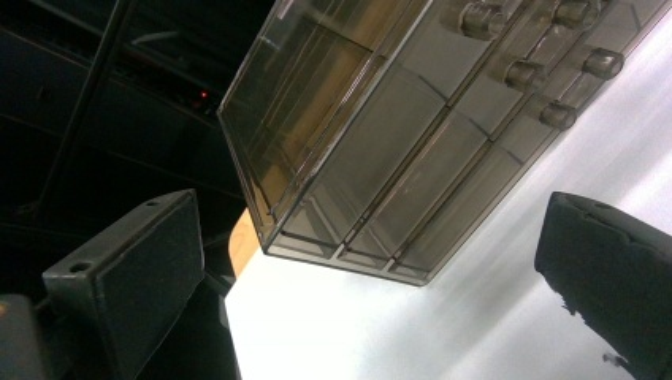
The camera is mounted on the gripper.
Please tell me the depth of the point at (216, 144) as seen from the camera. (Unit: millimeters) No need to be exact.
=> 1233
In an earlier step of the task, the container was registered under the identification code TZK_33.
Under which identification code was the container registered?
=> The container was registered under the code TZK_33.
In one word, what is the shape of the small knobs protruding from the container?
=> Cylindrical
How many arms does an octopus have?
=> An octopus has eight arms.
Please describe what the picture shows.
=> A smoky, see-through plastic container with small knobs rests on a white surface, between two black gripper fingers and beside a dark background.
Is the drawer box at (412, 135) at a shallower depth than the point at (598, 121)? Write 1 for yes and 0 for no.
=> 1
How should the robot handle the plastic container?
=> Grip gently and keep it level.
